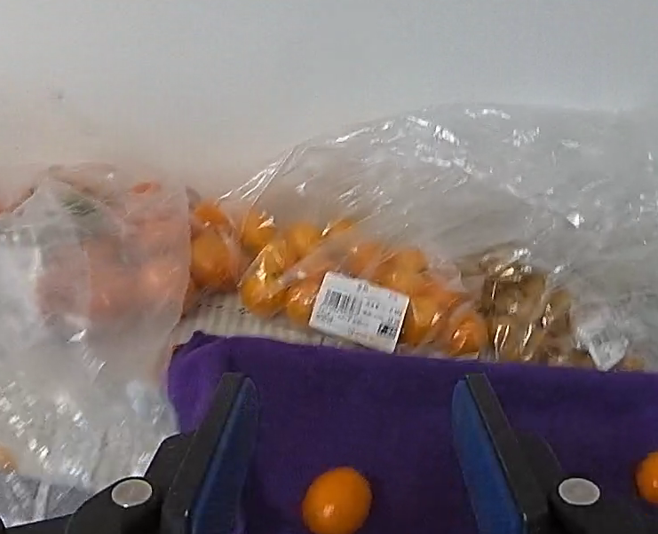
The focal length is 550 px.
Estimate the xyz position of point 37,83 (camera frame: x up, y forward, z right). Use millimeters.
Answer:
(138, 359, -225)

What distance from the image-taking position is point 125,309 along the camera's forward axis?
0.918ft

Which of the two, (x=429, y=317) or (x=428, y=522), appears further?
(x=429, y=317)

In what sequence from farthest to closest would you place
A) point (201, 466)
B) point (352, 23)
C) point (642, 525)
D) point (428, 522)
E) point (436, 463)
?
point (352, 23) → point (436, 463) → point (428, 522) → point (201, 466) → point (642, 525)

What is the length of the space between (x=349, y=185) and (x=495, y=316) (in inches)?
5.28

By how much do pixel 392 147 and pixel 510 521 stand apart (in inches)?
10.94

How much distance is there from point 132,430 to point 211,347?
2.47 inches

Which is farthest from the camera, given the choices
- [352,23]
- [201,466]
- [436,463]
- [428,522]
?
[352,23]

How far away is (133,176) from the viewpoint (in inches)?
14.05

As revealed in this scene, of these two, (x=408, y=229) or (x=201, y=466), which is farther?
(x=408, y=229)

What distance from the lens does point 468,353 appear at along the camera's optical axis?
0.35 m

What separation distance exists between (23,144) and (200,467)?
40.4cm

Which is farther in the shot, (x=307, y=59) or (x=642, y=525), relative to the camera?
(x=307, y=59)

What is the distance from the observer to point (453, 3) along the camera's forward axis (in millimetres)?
330

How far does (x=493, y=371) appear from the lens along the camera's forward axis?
0.31 metres

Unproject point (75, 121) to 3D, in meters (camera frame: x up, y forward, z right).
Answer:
(0.111, 0.379, -0.196)

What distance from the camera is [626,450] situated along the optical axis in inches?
11.83

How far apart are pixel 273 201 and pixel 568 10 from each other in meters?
0.25

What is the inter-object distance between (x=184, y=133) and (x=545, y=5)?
27.8cm

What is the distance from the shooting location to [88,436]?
0.25 metres

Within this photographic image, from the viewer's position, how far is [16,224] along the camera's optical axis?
0.885 ft

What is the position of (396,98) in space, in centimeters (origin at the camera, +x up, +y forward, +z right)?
(11.9, 37.3, 4.7)

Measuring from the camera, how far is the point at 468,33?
34.3cm
